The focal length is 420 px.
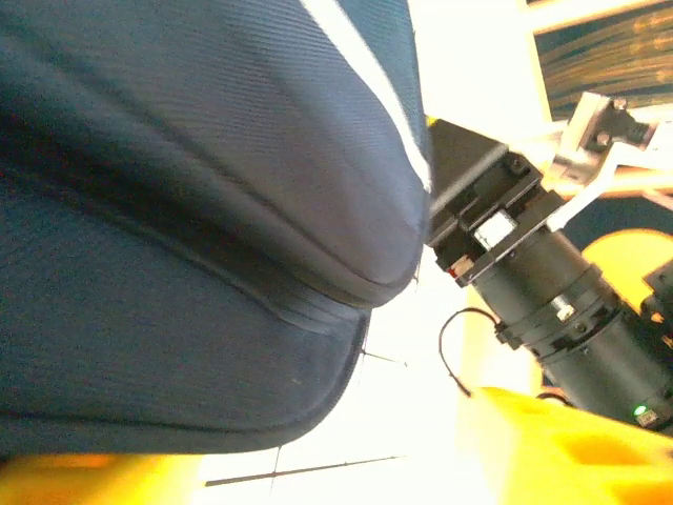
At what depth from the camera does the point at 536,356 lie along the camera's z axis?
22.6 cm

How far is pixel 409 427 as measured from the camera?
484 millimetres

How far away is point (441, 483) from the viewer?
573 millimetres

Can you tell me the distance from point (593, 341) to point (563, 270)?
0.038 m

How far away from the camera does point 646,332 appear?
0.209m

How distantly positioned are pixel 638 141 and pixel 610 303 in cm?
8.4

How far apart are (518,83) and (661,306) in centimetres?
50.5

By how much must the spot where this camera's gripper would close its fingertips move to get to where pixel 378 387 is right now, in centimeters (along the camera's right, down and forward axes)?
(4.3, 10.0, 32.8)

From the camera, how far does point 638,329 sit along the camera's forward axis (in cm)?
20.9

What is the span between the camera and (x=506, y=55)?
22.09 inches

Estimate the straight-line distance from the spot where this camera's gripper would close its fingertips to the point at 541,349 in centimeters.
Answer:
16.9

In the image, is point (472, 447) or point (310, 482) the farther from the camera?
point (310, 482)

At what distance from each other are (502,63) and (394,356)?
0.430 metres

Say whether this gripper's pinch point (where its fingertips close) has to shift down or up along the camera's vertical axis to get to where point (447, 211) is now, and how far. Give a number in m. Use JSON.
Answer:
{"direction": "up", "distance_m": 0.056}

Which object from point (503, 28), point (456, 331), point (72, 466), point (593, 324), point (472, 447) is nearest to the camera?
point (72, 466)

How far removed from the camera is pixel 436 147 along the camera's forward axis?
0.685 feet

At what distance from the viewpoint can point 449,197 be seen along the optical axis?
20.6cm

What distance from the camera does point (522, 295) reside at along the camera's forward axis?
219 mm

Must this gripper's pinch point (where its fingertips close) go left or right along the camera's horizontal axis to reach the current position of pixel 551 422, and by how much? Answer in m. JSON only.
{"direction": "right", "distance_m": 0.037}

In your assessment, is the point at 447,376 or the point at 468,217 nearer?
the point at 468,217

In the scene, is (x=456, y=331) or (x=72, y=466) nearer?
(x=72, y=466)

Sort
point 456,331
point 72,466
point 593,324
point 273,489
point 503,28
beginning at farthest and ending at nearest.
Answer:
1. point 456,331
2. point 503,28
3. point 273,489
4. point 593,324
5. point 72,466

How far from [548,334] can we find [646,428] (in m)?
0.061

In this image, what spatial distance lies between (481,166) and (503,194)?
2.0cm

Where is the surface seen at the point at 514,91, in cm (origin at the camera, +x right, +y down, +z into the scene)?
(27.2, -24.7, 62.4)

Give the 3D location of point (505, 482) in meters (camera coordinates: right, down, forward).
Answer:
(0.030, 0.039, 0.071)

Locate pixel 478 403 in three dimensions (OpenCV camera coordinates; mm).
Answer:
(29, 30, 83)
